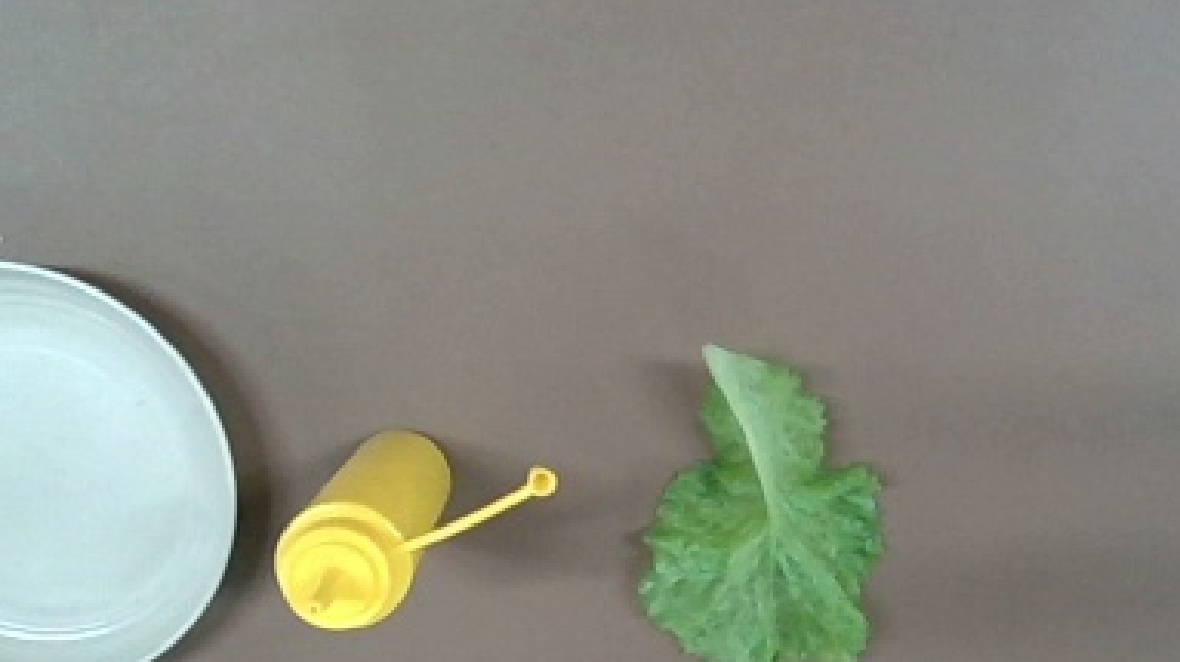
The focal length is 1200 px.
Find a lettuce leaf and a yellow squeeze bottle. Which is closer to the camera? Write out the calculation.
Lettuce leaf: at (768, 534), depth ≈ 55.1 cm
Yellow squeeze bottle: at (349, 549), depth ≈ 41.2 cm
Depths: 41.2 < 55.1
Answer: yellow squeeze bottle
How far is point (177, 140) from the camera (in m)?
0.52
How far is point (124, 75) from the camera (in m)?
0.51
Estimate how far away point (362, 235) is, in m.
0.53
